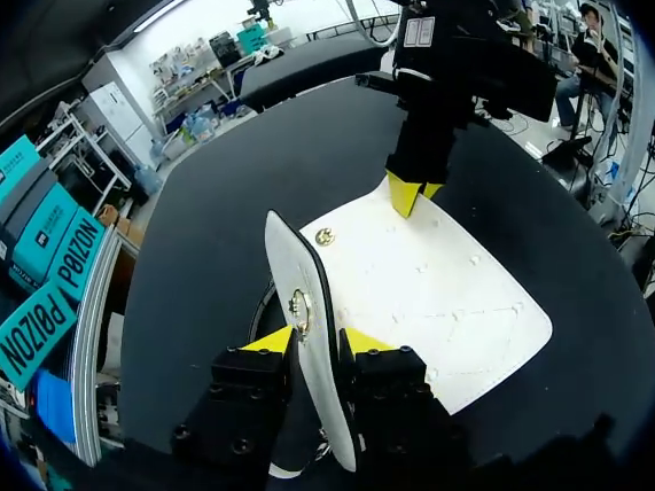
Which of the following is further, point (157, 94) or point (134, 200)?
point (157, 94)

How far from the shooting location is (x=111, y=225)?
0.67m

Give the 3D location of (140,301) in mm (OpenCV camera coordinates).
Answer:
(-311, 94, 309)

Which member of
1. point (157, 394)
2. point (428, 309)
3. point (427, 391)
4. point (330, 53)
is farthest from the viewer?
point (330, 53)

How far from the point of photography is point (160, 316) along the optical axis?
10.83 inches

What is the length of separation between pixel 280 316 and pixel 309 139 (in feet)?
1.02

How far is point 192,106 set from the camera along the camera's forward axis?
3.72 meters

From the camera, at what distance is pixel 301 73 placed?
832mm

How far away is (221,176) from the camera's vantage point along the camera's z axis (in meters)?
0.43

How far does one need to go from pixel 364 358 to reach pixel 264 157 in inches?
16.07

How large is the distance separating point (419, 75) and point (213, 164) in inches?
19.41

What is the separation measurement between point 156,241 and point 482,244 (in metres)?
0.52

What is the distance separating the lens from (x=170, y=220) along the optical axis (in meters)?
0.41

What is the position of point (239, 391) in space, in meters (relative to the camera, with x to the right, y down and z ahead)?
(-0.030, 0.050, 0.068)

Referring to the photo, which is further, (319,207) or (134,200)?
(134,200)

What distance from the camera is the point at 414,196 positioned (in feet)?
0.60

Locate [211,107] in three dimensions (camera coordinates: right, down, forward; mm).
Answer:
(-2054, -2482, 3479)

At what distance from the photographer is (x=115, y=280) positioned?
780 millimetres

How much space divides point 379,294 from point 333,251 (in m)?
0.06

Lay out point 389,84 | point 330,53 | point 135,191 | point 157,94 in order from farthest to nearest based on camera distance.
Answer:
point 157,94 > point 135,191 > point 330,53 > point 389,84

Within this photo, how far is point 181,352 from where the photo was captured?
0.754 feet

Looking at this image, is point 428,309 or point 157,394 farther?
point 157,394

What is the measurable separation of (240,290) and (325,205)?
5.52 inches
